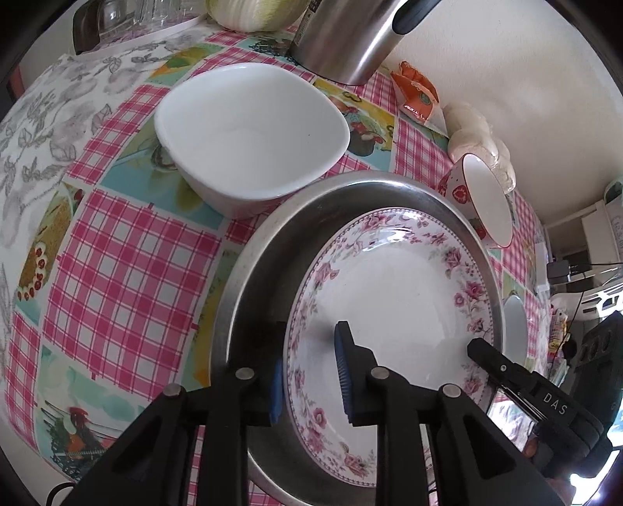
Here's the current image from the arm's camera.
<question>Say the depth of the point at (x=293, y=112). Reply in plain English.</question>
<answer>The range from the camera to the point at (x=293, y=112) is 149 mm.</answer>
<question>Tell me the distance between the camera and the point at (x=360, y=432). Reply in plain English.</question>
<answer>The camera depth at the point at (x=360, y=432) is 123 mm.</answer>
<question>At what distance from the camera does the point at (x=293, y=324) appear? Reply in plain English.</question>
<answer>The z-distance from the camera to the point at (x=293, y=324) is 102 mm.</answer>
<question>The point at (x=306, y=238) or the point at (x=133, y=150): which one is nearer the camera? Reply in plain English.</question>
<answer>Between the point at (x=306, y=238) and the point at (x=133, y=150), the one more in the foreground is the point at (x=306, y=238).</answer>
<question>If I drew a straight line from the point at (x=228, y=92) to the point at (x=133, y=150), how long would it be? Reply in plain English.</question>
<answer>The point at (x=133, y=150) lies at a distance from the point at (x=228, y=92) of about 92 mm.</answer>
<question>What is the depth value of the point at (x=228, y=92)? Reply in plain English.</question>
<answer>In this image, the depth of the point at (x=228, y=92) is roughly 130 mm.</answer>
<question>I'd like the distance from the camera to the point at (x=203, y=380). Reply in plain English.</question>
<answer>Relative to the camera, the point at (x=203, y=380) sits at a depth of 132 mm.</answer>
